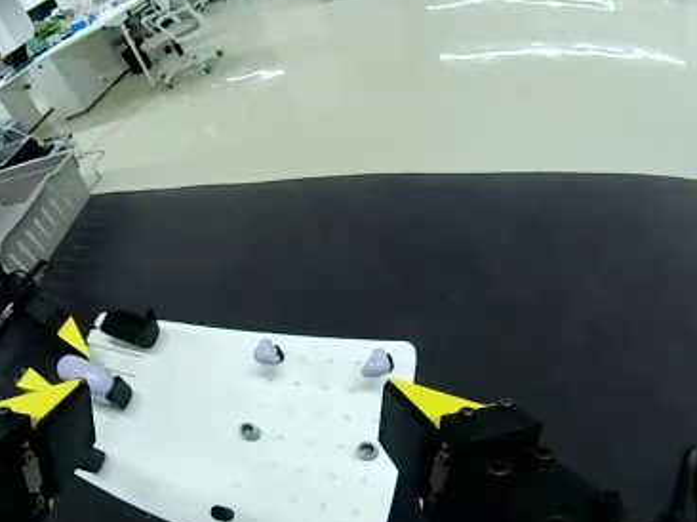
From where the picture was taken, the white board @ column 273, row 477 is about 23 cm away.
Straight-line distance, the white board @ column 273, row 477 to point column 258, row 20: 415 cm.
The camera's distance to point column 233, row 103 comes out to 234 cm.
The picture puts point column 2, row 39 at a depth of 353 cm.
